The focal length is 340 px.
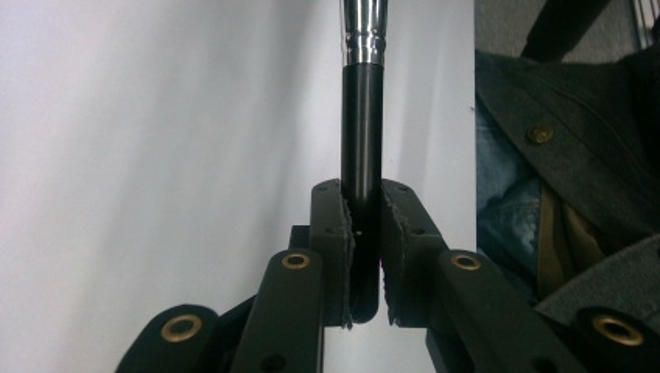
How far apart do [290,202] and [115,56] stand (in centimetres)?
13.3

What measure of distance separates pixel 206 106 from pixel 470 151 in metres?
0.145

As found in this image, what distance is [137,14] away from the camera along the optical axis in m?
0.200

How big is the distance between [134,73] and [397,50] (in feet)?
0.495

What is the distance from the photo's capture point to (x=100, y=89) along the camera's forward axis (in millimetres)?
183

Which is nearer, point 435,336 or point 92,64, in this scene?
point 435,336

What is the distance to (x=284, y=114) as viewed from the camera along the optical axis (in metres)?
0.184

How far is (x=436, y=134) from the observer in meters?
0.184

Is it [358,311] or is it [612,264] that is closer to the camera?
[358,311]

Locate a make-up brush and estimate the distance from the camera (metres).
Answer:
(361, 117), 0.088 metres

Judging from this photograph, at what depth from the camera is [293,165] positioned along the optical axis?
0.572 ft

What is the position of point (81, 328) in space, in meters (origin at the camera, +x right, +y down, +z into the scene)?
(-0.108, 0.062, 0.145)

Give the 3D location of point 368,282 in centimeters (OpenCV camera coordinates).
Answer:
(1.0, 2.6, 9.2)

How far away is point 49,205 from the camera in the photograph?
161 millimetres

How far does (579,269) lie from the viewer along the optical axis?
0.227 meters

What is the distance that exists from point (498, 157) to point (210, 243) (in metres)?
0.237

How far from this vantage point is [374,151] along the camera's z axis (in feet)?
0.300

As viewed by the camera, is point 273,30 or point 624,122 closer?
point 273,30
